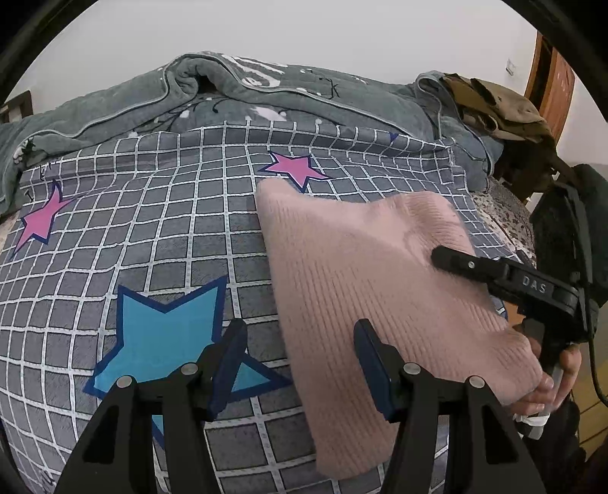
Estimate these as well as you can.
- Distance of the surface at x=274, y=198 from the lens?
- 23.3cm.
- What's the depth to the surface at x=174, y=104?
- 32.3cm.
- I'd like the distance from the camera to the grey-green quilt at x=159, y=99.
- 30.6cm.
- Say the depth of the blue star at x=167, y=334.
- 16.1cm.
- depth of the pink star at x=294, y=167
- 38.2cm.
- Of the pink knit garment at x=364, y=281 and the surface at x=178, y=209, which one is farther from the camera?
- The surface at x=178, y=209.
